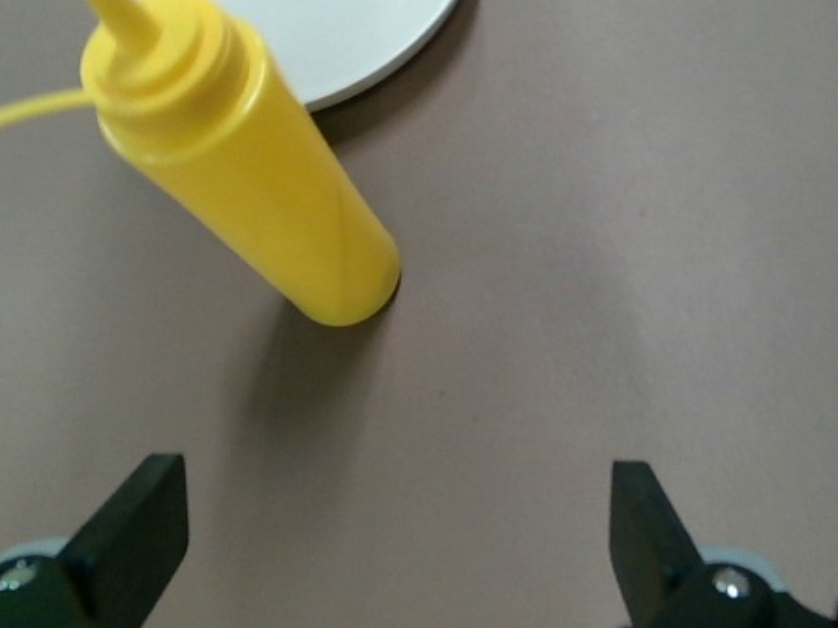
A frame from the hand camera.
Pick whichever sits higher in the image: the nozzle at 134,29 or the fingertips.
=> the nozzle at 134,29
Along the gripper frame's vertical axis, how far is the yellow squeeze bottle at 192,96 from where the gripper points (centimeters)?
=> up by 8.5 cm
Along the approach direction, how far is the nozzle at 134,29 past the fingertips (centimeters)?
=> ~1.0 cm
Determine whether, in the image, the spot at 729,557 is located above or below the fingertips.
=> below
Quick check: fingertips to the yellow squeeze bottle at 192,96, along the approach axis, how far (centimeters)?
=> ~1.6 cm
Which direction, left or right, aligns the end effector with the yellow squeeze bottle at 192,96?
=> left
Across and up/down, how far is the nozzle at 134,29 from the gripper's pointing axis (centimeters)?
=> left by 6.0 cm and up by 10.0 cm
